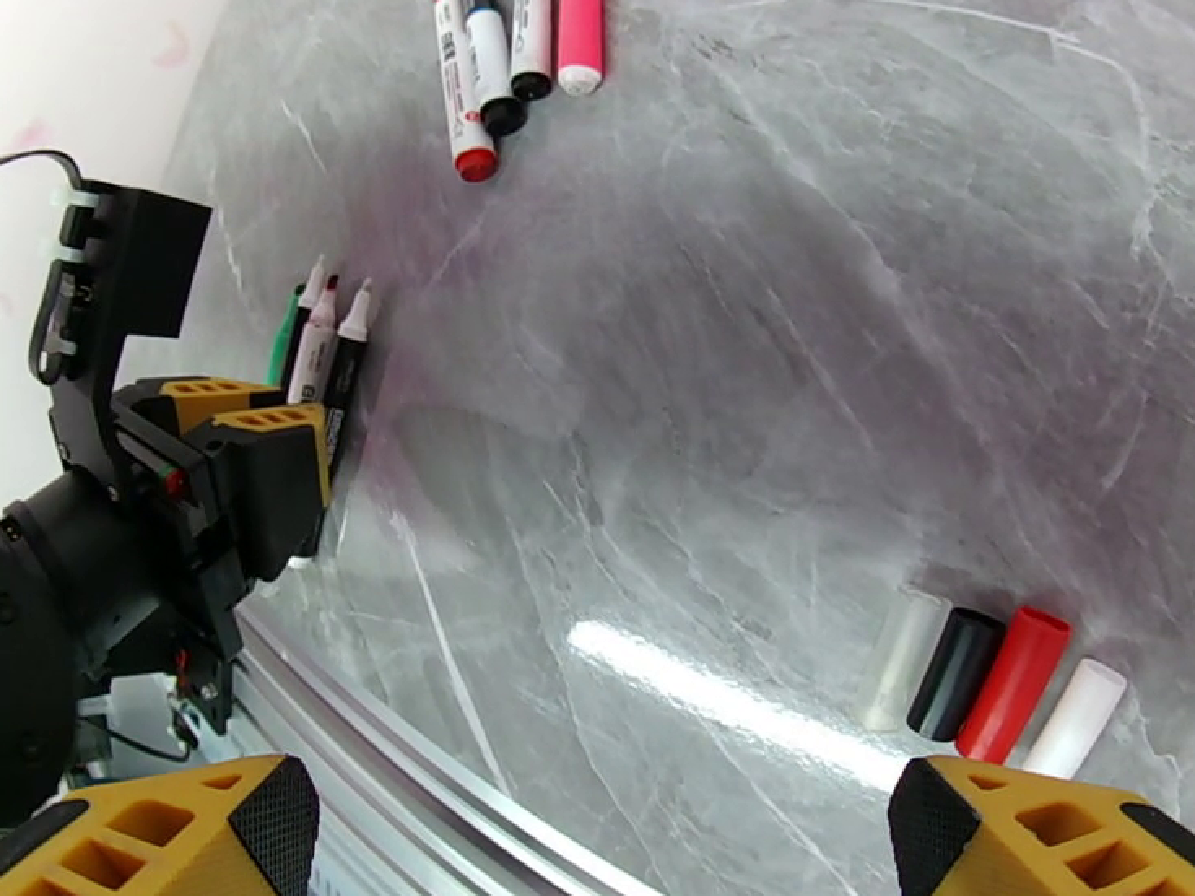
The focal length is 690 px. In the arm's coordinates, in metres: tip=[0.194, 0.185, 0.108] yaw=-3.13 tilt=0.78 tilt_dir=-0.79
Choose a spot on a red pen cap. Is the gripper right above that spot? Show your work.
Red pen cap: pixel (1036, 641)
Going straight down, the gripper lands at: (826, 662)
Gap right in the picture ≈ 0.057 m
Gap up in the picture ≈ 0.010 m
Picture right, in the arm's axes = (cos(yaw), sin(yaw)) = (cos(-3.13), sin(-3.13)) = (-1.000, -0.012)
Picture up, in the arm's axes = (-sin(yaw), cos(yaw)) = (0.012, -1.000)
Move = gap right × picture right + gap up × picture up = 0.057 × (-1.000, -0.012) + 0.010 × (0.012, -1.000) = (-0.057, -0.011) m
New position = tip + move = (0.194, 0.185) + (-0.057, -0.011) = (0.137, 0.174) m
Length of the move = √((-0.057)² + (-0.011)²) = 0.058 m
Lined up (within 0.02 m)? 0.058 ≥ 0.02, so no
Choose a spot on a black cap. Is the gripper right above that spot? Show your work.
Black cap: pixel (963, 659)
Going straight down, the gripper lands at: (826, 662)
Gap right in the picture ≈ 0.039 m
Gap up in the picture ≈ 0.006 m
Picture right, in the arm's axes = (cos(yaw), sin(yaw)) = (cos(-3.13), sin(-3.13)) = (-1.000, -0.012)
Picture up, in the arm's axes = (-sin(yaw), cos(yaw)) = (0.012, -1.000)
Move = gap right × picture right + gap up × picture up = 0.039 × (-1.000, -0.012) + 0.006 × (0.012, -1.000) = (-0.039, -0.006) m
New position = tip + move = (0.194, 0.185) + (-0.039, -0.006) = (0.155, 0.179) m
Length of the move = √((-0.039)² + (-0.006)²) = 0.039 m
Lined up (within 0.02 m)? 0.039 ≥ 0.02, so no
